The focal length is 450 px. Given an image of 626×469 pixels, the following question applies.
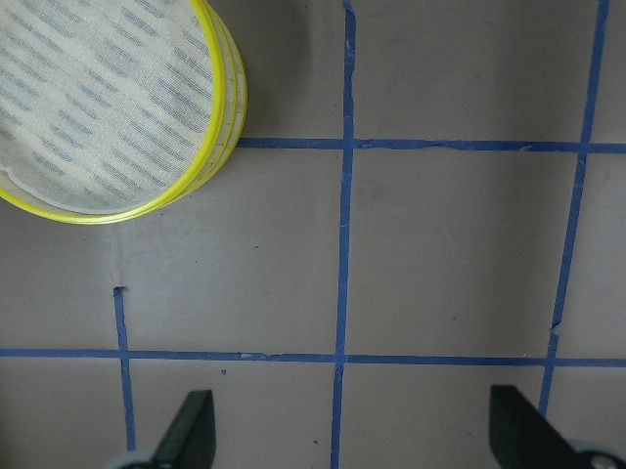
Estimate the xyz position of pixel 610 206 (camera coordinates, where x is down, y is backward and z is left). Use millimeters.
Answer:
(-29, -468, -305)

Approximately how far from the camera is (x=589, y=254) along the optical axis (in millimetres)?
480

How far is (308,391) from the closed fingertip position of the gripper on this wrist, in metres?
0.385

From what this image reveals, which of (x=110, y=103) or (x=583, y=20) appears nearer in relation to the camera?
(x=110, y=103)

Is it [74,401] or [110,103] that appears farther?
[74,401]

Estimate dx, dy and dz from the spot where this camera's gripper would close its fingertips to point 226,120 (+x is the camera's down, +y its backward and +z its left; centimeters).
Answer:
(-14.6, -19.4, 8.1)

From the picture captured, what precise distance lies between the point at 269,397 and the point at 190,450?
1.410 ft

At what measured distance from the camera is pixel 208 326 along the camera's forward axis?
1.663 ft

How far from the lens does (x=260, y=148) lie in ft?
1.507

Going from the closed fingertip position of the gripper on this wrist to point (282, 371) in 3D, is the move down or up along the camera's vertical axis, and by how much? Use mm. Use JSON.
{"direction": "down", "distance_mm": 99}

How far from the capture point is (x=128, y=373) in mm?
523

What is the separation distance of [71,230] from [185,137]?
0.202m

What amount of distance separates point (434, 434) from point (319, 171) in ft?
1.107

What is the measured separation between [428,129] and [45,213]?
350 mm

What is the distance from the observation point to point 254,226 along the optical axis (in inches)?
18.85

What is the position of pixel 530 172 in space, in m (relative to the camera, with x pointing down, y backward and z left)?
(-0.063, -0.461, -0.218)

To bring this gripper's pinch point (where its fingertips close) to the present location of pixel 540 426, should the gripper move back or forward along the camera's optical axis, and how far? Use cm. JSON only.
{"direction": "back", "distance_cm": 4.2}

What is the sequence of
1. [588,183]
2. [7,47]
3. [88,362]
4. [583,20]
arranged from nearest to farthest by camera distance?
1. [7,47]
2. [583,20]
3. [588,183]
4. [88,362]

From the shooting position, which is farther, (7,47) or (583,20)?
(583,20)

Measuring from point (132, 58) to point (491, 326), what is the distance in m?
0.440

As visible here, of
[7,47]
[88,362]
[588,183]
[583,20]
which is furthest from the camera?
[88,362]

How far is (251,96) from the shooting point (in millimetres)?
447

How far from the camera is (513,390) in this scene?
5.47 inches

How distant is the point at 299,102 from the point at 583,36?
27.6cm

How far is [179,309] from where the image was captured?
50.2 cm

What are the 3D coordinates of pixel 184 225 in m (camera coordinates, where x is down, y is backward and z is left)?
(-0.010, -0.479, 0.138)

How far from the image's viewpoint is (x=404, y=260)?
1.592ft
